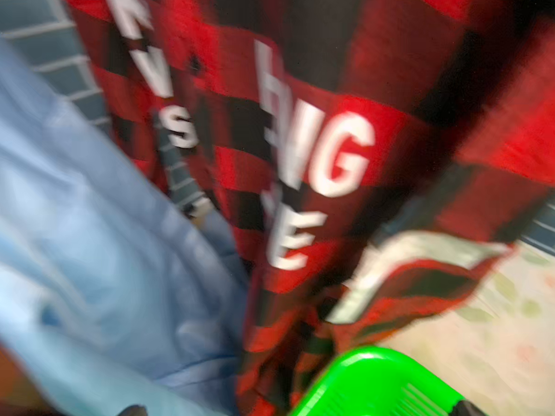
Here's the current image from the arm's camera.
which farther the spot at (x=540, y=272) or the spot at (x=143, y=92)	The spot at (x=540, y=272).
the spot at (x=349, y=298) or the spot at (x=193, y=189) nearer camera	The spot at (x=349, y=298).
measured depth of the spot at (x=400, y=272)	16.7 cm.
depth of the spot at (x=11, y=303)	12.7 cm.
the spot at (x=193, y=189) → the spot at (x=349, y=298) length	57.3 cm.
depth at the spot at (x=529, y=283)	48.2 cm.
